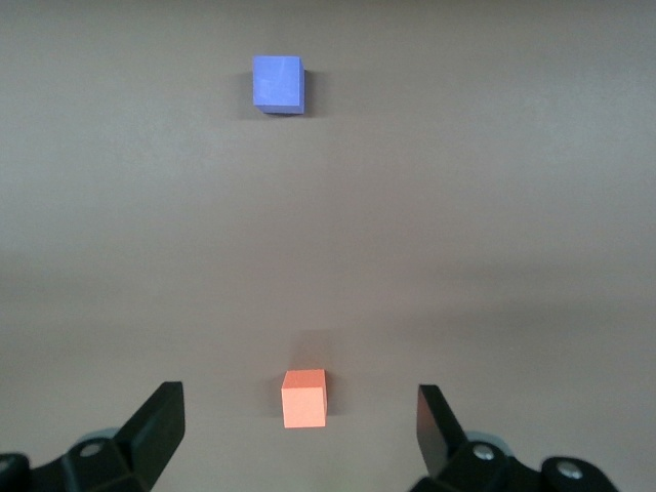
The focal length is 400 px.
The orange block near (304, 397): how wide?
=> 0.064 m.
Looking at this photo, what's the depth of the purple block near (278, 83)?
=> 0.495 m.
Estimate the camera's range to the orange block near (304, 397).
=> 0.579 m.
